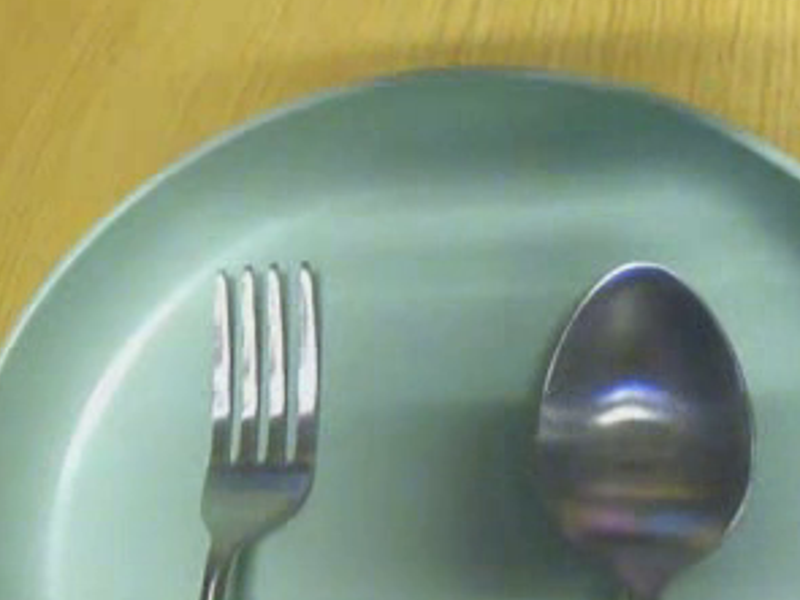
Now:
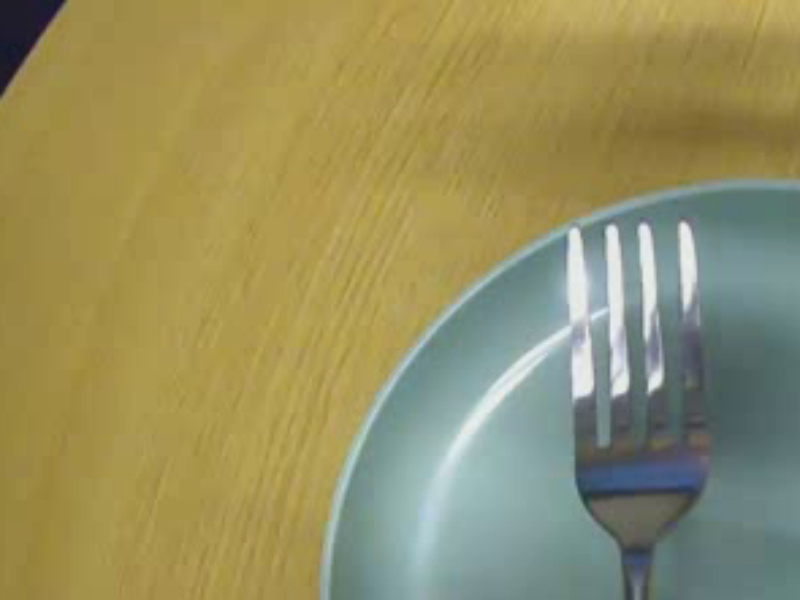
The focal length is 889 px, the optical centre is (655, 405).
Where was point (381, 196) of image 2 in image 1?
[15, 198]
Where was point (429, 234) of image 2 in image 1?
[60, 227]
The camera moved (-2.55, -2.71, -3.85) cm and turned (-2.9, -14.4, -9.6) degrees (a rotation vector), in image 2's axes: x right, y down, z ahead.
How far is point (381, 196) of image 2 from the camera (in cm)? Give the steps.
In image 1: (15, 198)
Lens distortion: too large to triangulate
Estimated depth: about 27.7 cm
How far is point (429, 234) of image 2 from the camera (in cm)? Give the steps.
In image 1: (60, 227)
Lens distortion: too large to triangulate
Estimated depth: about 26.6 cm
